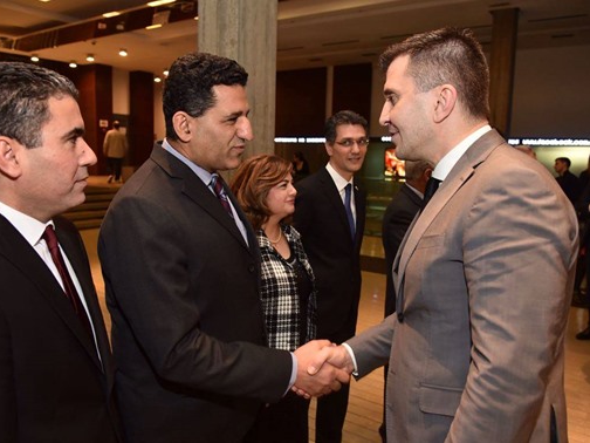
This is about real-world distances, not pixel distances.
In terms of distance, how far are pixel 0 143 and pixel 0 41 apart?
1483cm

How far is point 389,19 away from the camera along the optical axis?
31.4ft

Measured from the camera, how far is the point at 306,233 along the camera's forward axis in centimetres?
301

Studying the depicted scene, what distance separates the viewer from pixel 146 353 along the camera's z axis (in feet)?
4.78

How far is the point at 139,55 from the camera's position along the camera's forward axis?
14383 millimetres

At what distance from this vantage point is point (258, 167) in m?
2.48

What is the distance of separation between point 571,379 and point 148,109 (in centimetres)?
1672

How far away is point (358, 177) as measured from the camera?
10194 millimetres

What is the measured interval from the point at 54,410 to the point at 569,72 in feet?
41.8

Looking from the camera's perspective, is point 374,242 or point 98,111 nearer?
point 374,242

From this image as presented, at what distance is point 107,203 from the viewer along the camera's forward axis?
1286cm

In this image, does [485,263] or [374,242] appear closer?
[485,263]

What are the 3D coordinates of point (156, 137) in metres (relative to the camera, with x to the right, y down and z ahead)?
(-5.10, -3.07, 18.58)

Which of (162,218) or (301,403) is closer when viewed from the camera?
(162,218)

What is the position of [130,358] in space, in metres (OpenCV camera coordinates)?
(-0.52, 0.43, 1.58)

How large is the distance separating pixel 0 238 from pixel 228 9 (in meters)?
2.14

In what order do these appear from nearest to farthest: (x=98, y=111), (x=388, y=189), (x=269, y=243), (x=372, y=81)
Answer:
1. (x=269, y=243)
2. (x=388, y=189)
3. (x=372, y=81)
4. (x=98, y=111)

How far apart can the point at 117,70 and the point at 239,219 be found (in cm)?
1732

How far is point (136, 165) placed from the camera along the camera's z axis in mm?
17958

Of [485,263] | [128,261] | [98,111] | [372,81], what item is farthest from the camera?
[98,111]

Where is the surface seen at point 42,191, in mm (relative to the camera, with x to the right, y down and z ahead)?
(-618, -73, 1234)

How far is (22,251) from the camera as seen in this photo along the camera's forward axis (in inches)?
45.1

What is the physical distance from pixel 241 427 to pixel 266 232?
98 centimetres
